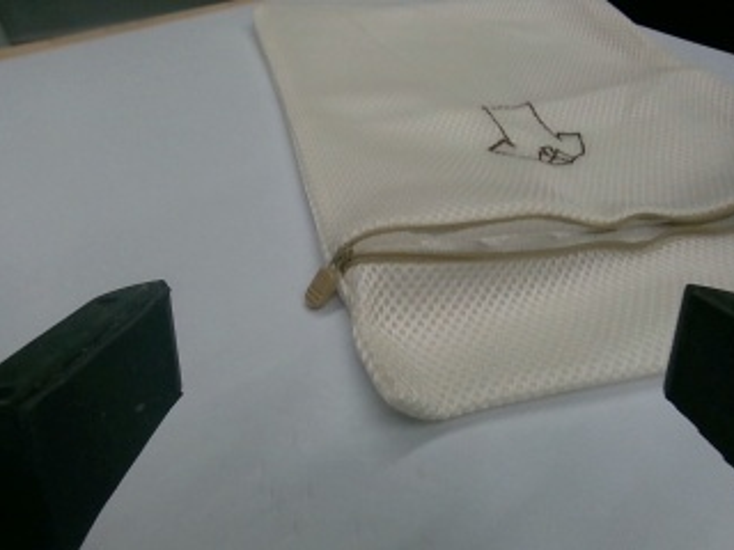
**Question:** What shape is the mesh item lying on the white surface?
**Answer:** Rectangular with rounded corners

**Question:** Pixel (347,289) to the bag at pixel (574,138), how far?
**Answer:** about 0.184 metres

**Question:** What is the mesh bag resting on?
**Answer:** A white surface

**Question:** I'd like the distance from the camera to the bag at pixel (574,138).
**Answer:** about 0.294 metres

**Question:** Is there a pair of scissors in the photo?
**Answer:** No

